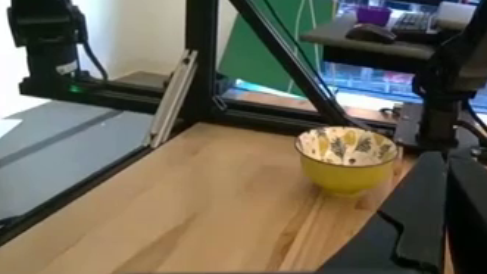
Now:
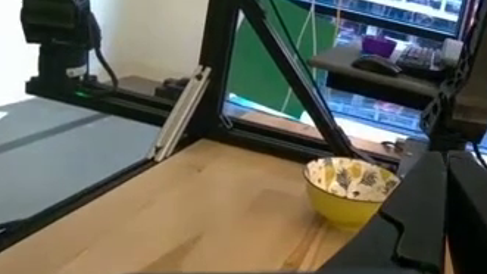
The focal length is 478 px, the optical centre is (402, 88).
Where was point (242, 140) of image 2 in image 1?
[238, 120]
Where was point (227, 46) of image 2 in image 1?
[210, 27]
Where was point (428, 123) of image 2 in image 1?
[423, 86]
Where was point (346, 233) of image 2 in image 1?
[343, 201]
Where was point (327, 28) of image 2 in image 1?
[326, 4]
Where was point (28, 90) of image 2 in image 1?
[22, 92]
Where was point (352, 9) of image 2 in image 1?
out of view
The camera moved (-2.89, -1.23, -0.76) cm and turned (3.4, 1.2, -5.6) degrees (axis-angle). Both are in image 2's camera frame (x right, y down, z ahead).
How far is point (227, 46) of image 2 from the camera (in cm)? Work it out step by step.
In image 1: (210, 27)
Lens distortion: small
With the camera's turn undone = (210, 27) rotated by (-3.4, -1.2, 5.6) degrees = (205, 36)
Parallax in x = 205 - 227 = -22 px
Pixels from centre = 205 - 402 = -197 px
Depth = (focal length * move right - pixels from centre * move ahead) / parallax = (478 * (-2.89) - (-197) * (-0.76)) / (-22) = (-1381.42 - 149.72) / (-22) = -1531.14 / (-22) = 69.6 cm
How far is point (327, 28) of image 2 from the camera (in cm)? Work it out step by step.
In image 1: (326, 4)
Lens distortion: small
With the camera's turn undone = (326, 4) rotated by (-3.4, -1.2, 5.6) degrees = (324, 25)
Parallax in x = 324 - 327 = -3 px, too small to triangulate
Depth by eye ≈ 331.8 cm
